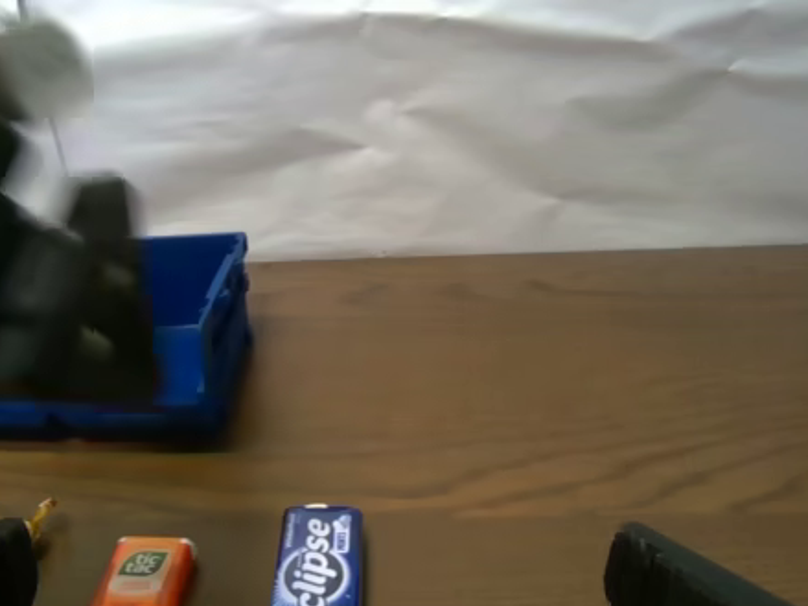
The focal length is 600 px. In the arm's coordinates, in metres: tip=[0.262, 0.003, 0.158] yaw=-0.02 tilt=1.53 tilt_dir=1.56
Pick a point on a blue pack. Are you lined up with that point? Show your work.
Blue pack: at (315, 581)
Where the gripper would land if it went straight down: below the picture
Gap right in the picture ≈ -0.016 m
Gap up in the picture ≈ 0.100 m
Picture right, in the arm's axes = (cos(yaw), sin(yaw)) = (cos(-0.02), sin(-0.02)) = (1.000, -0.020)
Picture up, in the arm's axes = (-sin(yaw), cos(yaw)) = (0.020, 1.000)
Move = gap right * picture right + gap up * picture up = -0.016 * (1.000, -0.020) + 0.100 * (0.020, 1.000) = (-0.014, 0.100) m
New position = tip + move = (0.262, 0.003) + (-0.014, 0.100) = (0.248, 0.103) m
Distance to move = sqrt((-0.014)^2 + 0.100^2) = 0.101 m
Lined up (within 0.02 m)? 0.101 >= 0.02, so no
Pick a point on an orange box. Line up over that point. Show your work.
Orange box: at (131, 599)
Where the gripper would land if it went straight down: below the picture
Gap right in the picture ≈ -0.098 m
Gap up in the picture ≈ 0.096 m
Picture right, in the arm's axes = (cos(yaw), sin(yaw)) = (cos(-0.02), sin(-0.02)) = (1.000, -0.020)
Picture up, in the arm's axes = (-sin(yaw), cos(yaw)) = (0.020, 1.000)
Move = gap right * picture right + gap up * picture up = -0.098 * (1.000, -0.020) + 0.096 * (0.020, 1.000) = (-0.096, 0.098) m
New position = tip + move = (0.262, 0.003) + (-0.096, 0.098) = (0.166, 0.101) m
Distance to move = sqrt((-0.096)^2 + 0.098^2) = 0.137 m
Lined up to begin with (within 0.02 m)? 0.137 >= 0.02, so no
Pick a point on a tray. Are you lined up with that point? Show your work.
Tray: at (203, 350)
Where the gripper would land if it went straight down: below the picture
Gap right in the picture ≈ -0.084 m
Gap up in the picture ≈ 0.225 m
Picture right, in the arm's axes = (cos(yaw), sin(yaw)) = (cos(-0.02), sin(-0.02)) = (1.000, -0.020)
Picture up, in the arm's axes = (-sin(yaw), cos(yaw)) = (0.020, 1.000)
Move = gap right * picture right + gap up * picture up = -0.084 * (1.000, -0.020) + 0.225 * (0.020, 1.000) = (-0.080, 0.227) m
New position = tip + move = (0.262, 0.003) + (-0.080, 0.227) = (0.182, 0.230) m
Distance to move = sqrt((-0.080)^2 + 0.227^2) = 0.241 m
Lined up (within 0.02 m)? 0.241 >= 0.02, so no
